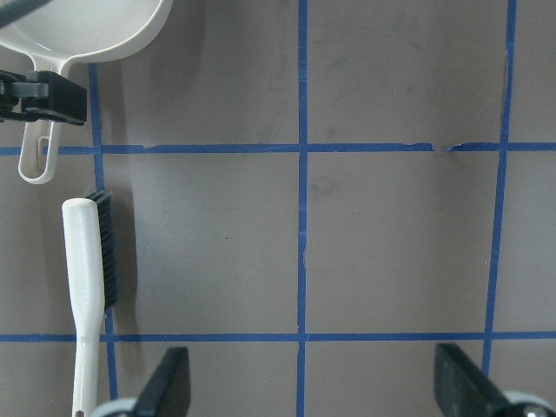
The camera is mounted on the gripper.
Q1. Tell me the distance from the camera to the spot at (481, 242). In cm, please. Number only.
A1. 49.4

Q2. What's the distance to the spot at (307, 115) from the camera position (cm)? Number only.
A2. 47.2

Q3. How far does the camera sit from the spot at (43, 274) (cm)? Number only.
A3. 50.1

Q4. Does the gap between the lens and the spot at (110, 327) exceed 40 centimetres?
A4. yes

Q5. What's the range from the camera to the spot at (114, 117) (cm)? Number only.
A5. 47.3

Q6. So how far away from us is the spot at (62, 192) in this picture (cm)? Number only.
A6. 48.5

